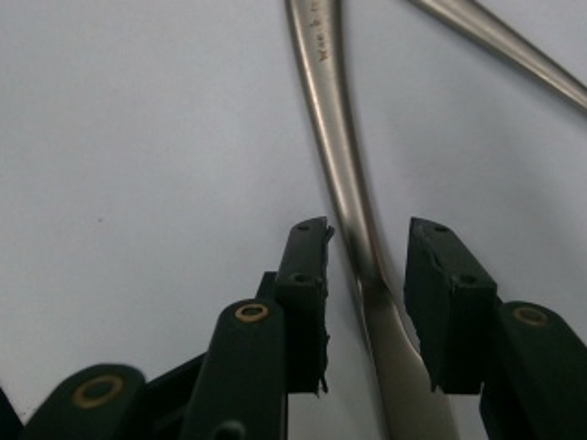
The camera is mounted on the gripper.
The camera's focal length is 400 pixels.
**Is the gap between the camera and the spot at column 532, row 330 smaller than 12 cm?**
yes

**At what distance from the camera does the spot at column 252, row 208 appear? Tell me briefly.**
It's 12.4 cm away.

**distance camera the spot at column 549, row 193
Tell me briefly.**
It's roughly 11.7 cm from the lens.

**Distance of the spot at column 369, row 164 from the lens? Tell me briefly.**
Looks like 12.1 cm.

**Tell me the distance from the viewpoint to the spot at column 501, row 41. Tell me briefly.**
Roughly 11.8 cm.

